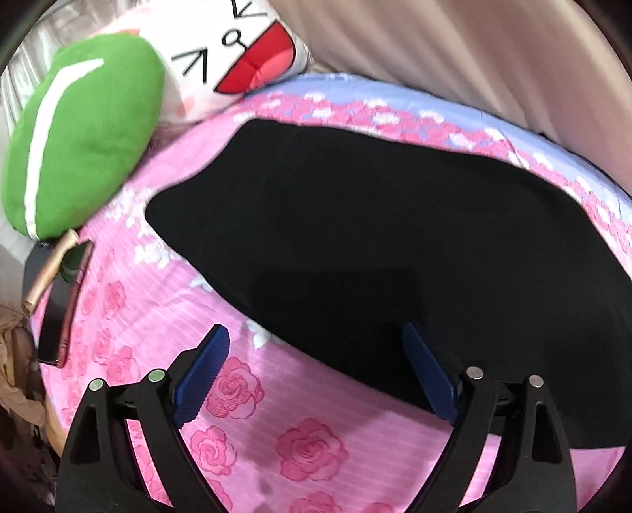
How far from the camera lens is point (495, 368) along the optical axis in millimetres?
102

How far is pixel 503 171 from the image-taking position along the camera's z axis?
0.167 metres

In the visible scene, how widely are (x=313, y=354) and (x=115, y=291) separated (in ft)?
0.625

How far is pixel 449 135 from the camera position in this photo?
257 mm

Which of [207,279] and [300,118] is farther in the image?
[300,118]

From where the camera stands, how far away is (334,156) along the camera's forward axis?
0.199m

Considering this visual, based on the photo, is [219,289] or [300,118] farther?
[300,118]

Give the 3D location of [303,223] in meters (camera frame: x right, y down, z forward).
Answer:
(-0.007, -0.023, 0.171)

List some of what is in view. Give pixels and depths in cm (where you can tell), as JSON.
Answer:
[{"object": "green plush cushion", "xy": [83, 134]}, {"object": "pink rose-print bed sheet", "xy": [277, 446], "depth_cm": 10.1}, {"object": "dark phone-like slab", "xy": [63, 300]}, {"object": "black pants", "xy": [375, 237], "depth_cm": 15.6}, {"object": "white cartoon-face pillow", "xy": [233, 51]}, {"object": "beige curtain", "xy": [494, 51]}]

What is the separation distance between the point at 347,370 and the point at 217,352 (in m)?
0.069

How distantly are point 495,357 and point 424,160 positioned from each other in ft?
0.552

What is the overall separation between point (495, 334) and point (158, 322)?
0.229 metres

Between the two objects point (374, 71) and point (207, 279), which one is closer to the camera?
point (207, 279)

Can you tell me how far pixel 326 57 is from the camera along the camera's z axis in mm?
373

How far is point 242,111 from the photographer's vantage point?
0.354 m

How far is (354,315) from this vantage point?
0.134 m

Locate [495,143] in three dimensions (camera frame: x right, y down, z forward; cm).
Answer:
(26.0, -16.2, 24.6)

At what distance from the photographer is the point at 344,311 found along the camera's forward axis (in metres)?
0.137
